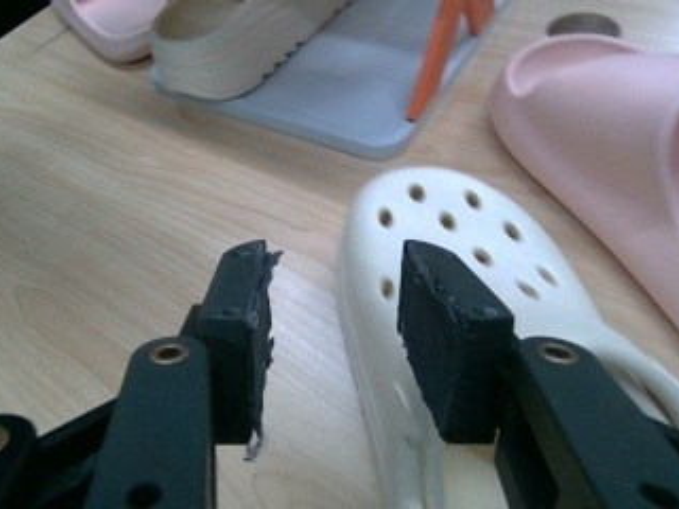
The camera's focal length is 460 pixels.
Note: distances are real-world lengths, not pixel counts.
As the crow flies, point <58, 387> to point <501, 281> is twenty-four centimetres.
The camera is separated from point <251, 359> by eight centimetres.
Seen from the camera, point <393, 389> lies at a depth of sixteen centimetres.
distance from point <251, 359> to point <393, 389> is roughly nine centimetres
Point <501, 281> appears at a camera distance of eighteen centimetres.
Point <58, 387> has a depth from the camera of twenty-four centimetres.
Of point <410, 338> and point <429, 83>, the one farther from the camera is point <429, 83>.
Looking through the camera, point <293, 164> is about thirty-two centimetres away.
